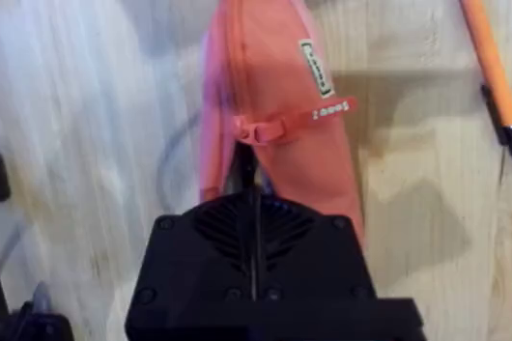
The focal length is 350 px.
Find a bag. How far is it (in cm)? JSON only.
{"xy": [275, 109], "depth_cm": 18.8}
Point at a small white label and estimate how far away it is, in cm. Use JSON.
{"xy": [325, 85], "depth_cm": 21.5}
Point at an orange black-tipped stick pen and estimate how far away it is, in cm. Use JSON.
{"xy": [498, 88], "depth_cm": 22.9}
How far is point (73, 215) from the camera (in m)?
0.323
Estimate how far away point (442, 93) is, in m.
0.243
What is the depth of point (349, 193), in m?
0.224
